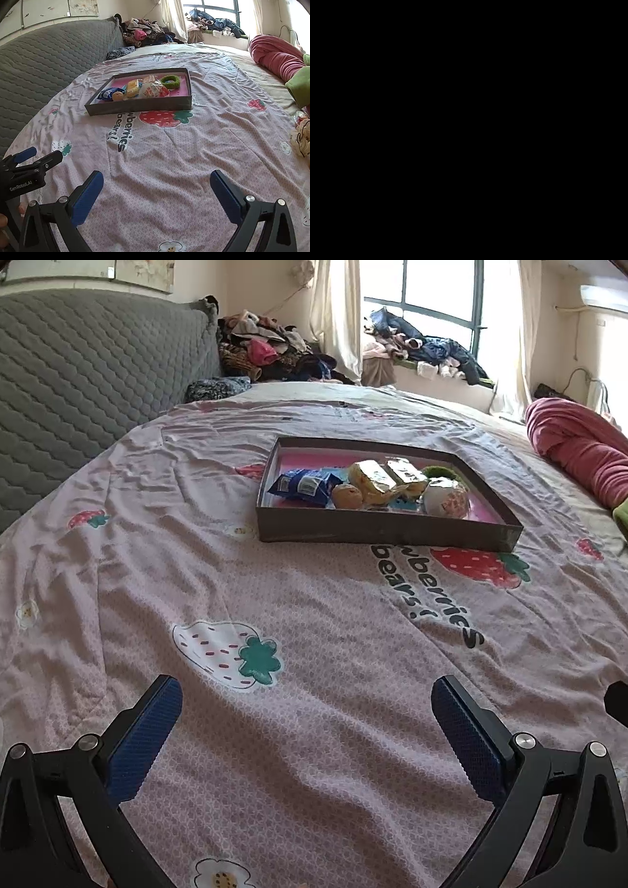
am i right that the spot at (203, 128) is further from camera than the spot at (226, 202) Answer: yep
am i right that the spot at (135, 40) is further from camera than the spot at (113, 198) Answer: yep
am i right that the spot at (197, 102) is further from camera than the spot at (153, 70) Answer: nope
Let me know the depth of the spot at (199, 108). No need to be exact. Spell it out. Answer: two hundred ninety-five millimetres
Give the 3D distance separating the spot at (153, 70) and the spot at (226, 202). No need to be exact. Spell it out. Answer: four hundred ninety millimetres
